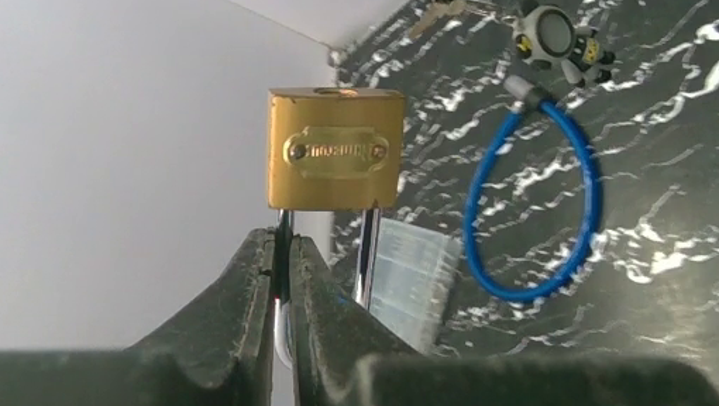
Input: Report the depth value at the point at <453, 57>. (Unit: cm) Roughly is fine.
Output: 86 cm
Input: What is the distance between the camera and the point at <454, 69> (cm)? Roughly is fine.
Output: 85 cm
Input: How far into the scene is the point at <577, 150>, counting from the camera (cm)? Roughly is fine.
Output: 64 cm
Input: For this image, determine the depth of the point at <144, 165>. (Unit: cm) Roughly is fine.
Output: 88 cm
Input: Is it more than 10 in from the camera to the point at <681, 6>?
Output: Yes
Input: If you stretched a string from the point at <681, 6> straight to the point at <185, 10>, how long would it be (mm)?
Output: 745 mm
